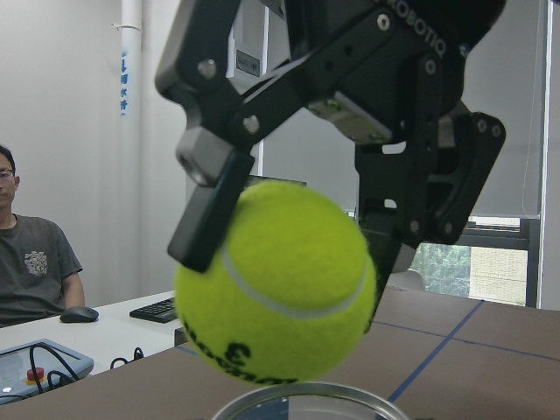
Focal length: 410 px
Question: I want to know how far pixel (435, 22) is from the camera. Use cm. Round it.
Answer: 15

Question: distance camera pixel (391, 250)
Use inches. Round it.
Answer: 7

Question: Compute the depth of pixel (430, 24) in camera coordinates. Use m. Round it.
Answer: 0.15

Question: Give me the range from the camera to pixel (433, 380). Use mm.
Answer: 652

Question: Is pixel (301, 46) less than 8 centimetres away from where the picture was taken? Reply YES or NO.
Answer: NO

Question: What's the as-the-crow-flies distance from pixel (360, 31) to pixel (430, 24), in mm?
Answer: 34

